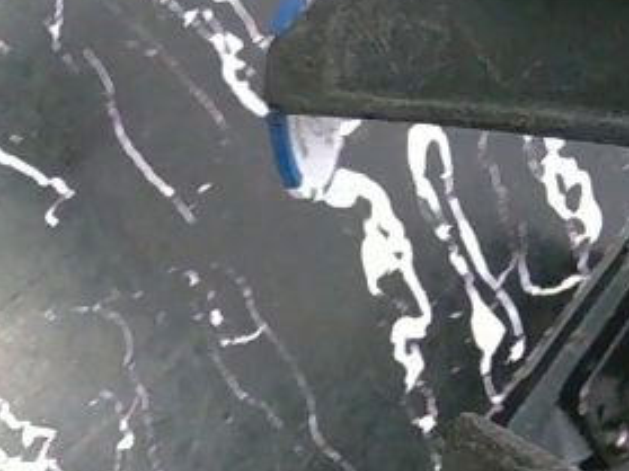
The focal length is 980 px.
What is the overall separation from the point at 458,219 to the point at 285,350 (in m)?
0.093

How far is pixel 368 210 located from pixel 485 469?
0.193 metres

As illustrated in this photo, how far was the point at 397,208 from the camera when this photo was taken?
33.0cm

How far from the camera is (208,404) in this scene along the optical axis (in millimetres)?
268

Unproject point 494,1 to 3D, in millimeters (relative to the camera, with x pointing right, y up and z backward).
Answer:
(27, 36, -158)

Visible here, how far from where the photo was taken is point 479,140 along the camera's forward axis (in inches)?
14.27

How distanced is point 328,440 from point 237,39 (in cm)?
12.3

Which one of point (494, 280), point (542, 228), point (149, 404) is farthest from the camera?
point (542, 228)

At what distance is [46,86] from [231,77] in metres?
0.061

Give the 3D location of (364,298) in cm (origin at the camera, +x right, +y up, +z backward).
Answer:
(1.5, -2.0, -31.5)

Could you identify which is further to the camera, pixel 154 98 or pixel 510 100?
pixel 154 98

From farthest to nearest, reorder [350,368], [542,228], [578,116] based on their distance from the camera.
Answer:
1. [542,228]
2. [350,368]
3. [578,116]

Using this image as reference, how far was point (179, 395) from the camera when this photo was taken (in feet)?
0.857

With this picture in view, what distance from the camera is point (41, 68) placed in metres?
0.240

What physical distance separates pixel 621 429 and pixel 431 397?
11.4 centimetres

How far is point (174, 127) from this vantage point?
267 millimetres

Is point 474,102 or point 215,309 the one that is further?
point 215,309

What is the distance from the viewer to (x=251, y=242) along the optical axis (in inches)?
11.16

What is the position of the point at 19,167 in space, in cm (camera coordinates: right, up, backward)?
(-7.2, 1.7, -23.2)

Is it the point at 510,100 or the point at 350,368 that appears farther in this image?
the point at 350,368

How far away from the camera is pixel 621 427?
0.409m

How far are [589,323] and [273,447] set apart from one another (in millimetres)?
172

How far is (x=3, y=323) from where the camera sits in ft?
0.742
